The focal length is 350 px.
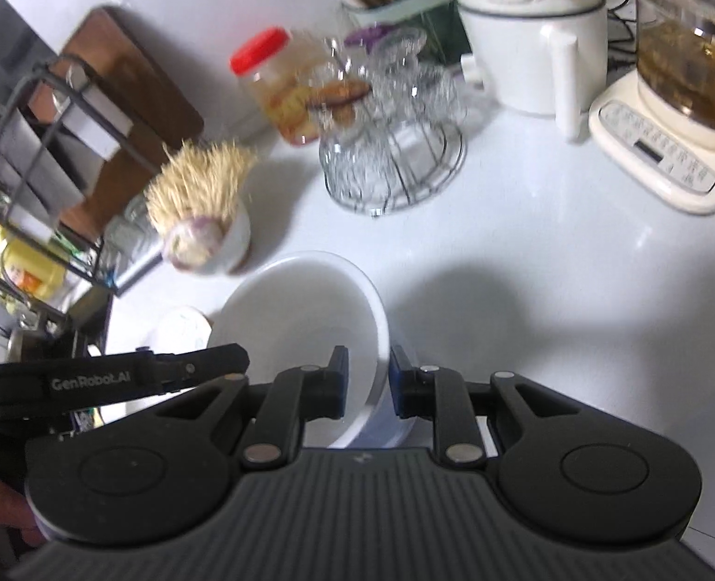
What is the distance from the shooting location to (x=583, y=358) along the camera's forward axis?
21.5 cm

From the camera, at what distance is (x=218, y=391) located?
0.085 meters

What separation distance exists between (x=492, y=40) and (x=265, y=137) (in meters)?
0.408

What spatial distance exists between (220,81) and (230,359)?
0.489 m

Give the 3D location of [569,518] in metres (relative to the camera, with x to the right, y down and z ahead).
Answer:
(0.033, 0.036, 0.037)

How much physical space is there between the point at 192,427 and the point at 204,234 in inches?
12.32

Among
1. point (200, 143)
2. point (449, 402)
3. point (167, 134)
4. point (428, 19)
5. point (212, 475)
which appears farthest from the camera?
point (200, 143)

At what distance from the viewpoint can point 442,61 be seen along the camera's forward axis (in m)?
0.385

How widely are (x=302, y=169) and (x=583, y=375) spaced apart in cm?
41.4

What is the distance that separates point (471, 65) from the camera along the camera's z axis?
332 mm

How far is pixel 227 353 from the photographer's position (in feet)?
0.516

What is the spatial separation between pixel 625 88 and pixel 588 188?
0.143 m

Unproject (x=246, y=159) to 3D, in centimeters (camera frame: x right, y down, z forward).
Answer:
(-12.8, -14.9, 36.0)

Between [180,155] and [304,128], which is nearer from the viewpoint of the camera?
[180,155]

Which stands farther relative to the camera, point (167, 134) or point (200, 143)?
point (200, 143)

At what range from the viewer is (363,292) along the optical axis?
15.1cm

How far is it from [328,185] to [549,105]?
0.919 ft

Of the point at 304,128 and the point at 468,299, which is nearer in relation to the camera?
the point at 468,299

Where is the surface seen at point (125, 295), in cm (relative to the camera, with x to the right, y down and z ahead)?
(-44.3, 1.5, 55.0)

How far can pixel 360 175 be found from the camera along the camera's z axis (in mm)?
308

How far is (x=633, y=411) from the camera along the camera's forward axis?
179 millimetres

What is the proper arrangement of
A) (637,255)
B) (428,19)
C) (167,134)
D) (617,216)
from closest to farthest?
(637,255)
(617,216)
(428,19)
(167,134)

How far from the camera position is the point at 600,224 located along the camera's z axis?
0.245 m
